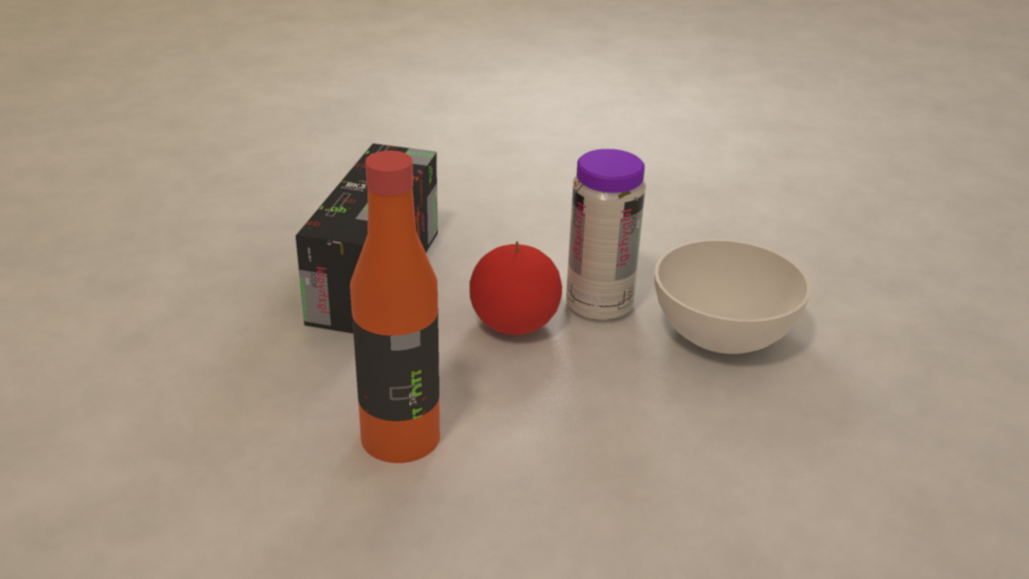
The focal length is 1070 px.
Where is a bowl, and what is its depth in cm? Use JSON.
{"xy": [730, 294], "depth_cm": 96.4}
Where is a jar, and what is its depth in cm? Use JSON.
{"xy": [605, 234], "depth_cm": 89.2}
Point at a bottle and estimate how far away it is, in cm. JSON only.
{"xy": [395, 321], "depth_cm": 71.6}
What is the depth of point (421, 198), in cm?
99.2
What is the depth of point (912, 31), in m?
1.620
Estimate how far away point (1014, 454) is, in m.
0.810
